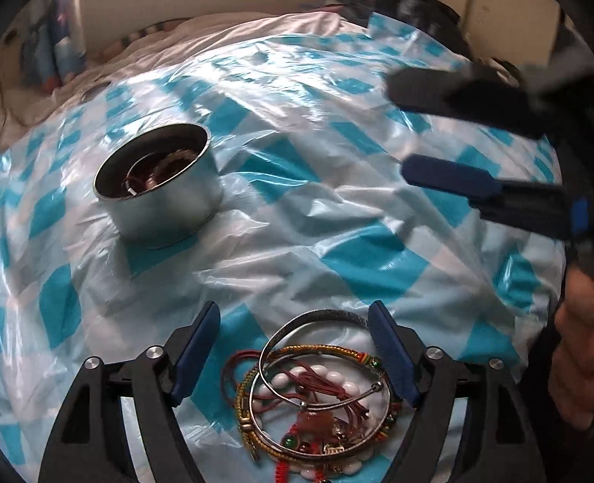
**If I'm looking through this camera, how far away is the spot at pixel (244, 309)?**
The depth is 0.126 metres.

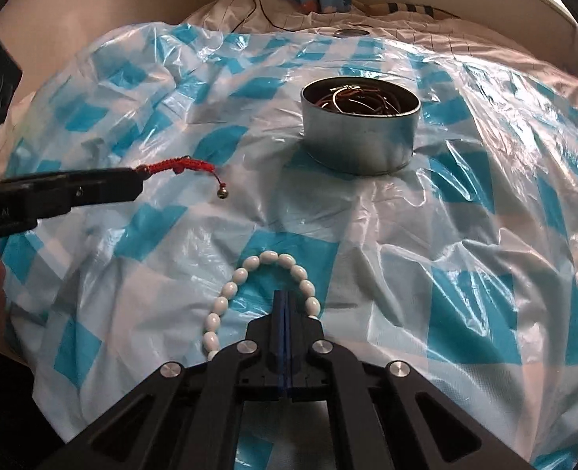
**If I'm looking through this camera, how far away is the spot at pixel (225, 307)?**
The depth is 0.116 metres.

